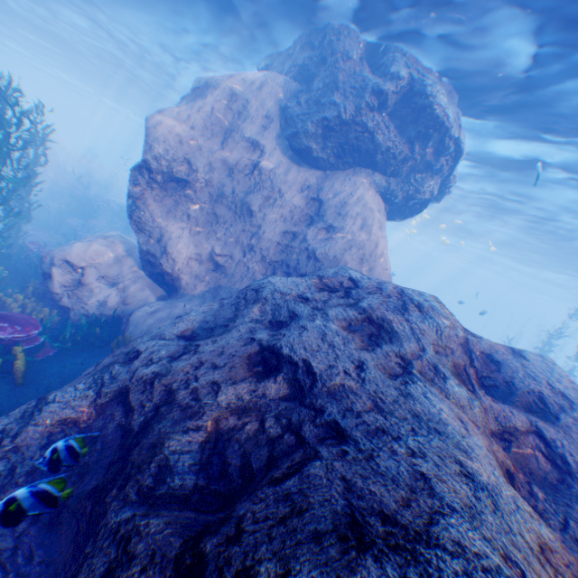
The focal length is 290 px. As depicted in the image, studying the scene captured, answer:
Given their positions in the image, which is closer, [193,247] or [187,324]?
[187,324]

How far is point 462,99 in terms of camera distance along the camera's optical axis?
11008mm

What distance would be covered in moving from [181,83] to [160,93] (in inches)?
275

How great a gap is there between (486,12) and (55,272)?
13.5 metres

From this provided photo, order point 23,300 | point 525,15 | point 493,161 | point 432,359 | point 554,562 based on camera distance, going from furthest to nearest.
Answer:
1. point 493,161
2. point 23,300
3. point 525,15
4. point 432,359
5. point 554,562

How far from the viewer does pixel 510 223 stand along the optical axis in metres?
22.7

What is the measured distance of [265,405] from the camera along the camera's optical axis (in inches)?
158

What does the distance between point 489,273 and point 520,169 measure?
50292mm

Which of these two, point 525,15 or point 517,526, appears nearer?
point 517,526

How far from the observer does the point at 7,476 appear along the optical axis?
3855 mm

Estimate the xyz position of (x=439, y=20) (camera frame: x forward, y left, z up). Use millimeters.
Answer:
(8180, -4256, 7605)

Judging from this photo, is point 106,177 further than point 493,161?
Yes

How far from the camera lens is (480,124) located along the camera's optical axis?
39.4ft

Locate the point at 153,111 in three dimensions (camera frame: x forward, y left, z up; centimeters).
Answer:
(3697, 1739, 2270)

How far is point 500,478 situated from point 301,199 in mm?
9014

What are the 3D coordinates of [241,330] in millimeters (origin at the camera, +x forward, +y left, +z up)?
(5453, 895, -792)

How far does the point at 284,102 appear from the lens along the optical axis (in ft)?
34.6

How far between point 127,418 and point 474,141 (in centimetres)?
1682

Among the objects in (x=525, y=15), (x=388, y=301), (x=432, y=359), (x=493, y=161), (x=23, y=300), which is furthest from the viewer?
(x=493, y=161)

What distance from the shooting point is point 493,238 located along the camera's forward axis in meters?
29.4

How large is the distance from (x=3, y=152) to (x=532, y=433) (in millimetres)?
13101

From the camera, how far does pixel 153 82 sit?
25.0 metres

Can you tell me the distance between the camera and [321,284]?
672 cm
